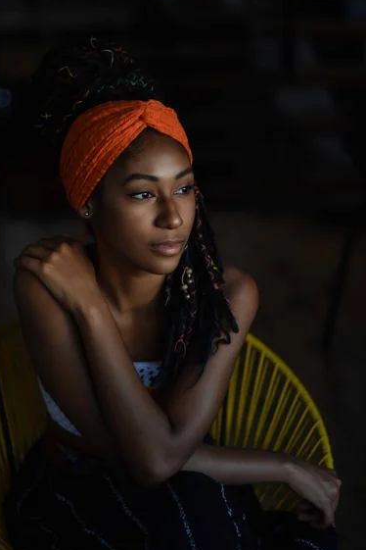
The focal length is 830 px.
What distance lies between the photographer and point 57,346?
140 cm

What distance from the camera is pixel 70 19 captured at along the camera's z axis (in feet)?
24.7

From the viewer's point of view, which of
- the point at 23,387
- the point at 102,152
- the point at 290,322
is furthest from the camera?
the point at 290,322

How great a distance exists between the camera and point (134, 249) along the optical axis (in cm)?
134

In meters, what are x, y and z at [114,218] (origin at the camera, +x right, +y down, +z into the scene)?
(-0.11, -0.09, 1.34)

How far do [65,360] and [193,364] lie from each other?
0.22 m

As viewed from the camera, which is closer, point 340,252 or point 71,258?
point 71,258

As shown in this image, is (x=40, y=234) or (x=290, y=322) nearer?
(x=290, y=322)

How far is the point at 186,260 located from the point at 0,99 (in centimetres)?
489

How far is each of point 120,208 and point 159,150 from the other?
111 millimetres

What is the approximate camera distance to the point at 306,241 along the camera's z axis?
4.66 metres

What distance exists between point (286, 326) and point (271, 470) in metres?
2.07

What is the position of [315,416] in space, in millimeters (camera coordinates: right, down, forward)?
(256, 272, 1601)

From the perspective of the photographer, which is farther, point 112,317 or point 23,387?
point 23,387

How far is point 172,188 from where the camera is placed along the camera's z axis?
4.38ft

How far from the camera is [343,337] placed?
3386mm

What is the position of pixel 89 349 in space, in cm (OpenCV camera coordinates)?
(-15, 12, 136)

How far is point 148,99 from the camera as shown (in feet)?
4.49

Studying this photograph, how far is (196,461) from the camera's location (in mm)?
1401

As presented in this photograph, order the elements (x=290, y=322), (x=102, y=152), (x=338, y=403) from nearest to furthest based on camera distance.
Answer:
(x=102, y=152) → (x=338, y=403) → (x=290, y=322)

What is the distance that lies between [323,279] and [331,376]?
1.10 meters

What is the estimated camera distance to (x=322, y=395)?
2.84 metres

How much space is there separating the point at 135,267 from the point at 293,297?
247cm
